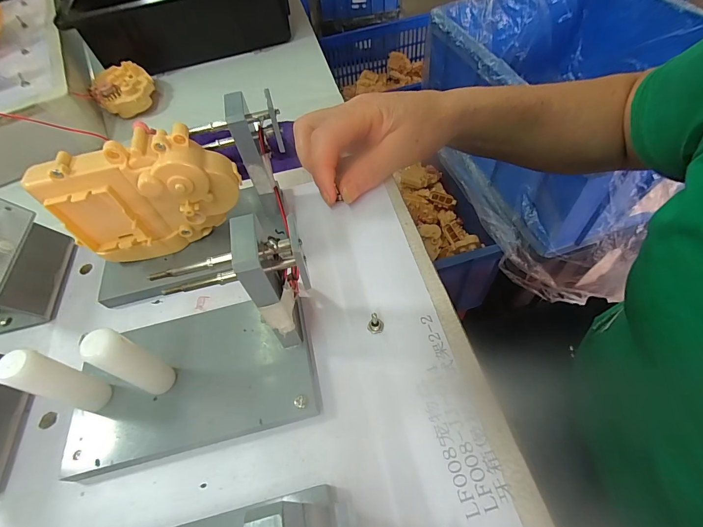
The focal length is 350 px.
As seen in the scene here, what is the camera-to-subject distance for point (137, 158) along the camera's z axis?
6.94 inches

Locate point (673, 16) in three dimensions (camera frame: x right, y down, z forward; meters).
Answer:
(0.592, -0.453, 0.650)

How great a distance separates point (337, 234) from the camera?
0.790 feet

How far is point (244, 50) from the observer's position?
539 millimetres

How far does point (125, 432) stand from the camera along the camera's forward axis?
17.0 centimetres

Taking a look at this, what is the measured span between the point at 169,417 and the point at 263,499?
0.060m

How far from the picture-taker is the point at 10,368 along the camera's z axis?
139mm

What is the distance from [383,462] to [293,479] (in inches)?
1.61

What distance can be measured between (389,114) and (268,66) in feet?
1.172

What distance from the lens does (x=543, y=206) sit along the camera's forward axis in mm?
596

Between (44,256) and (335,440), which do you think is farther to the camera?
(44,256)

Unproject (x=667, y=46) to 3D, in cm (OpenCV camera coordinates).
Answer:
(60.3, -41.3, 67.5)

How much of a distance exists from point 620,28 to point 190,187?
3.210ft

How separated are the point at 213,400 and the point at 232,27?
0.528 metres

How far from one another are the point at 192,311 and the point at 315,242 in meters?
0.087

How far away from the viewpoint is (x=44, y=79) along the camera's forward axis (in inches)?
16.13

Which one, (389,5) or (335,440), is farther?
(389,5)

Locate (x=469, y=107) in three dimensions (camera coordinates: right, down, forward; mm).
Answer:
(92, -122, 277)

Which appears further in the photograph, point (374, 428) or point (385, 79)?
point (385, 79)

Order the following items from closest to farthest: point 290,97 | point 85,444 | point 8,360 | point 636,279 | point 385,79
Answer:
point 8,360
point 85,444
point 636,279
point 290,97
point 385,79

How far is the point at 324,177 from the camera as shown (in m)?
0.242

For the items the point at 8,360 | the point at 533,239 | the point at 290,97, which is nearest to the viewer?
the point at 8,360

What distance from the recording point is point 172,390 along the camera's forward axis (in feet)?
0.588
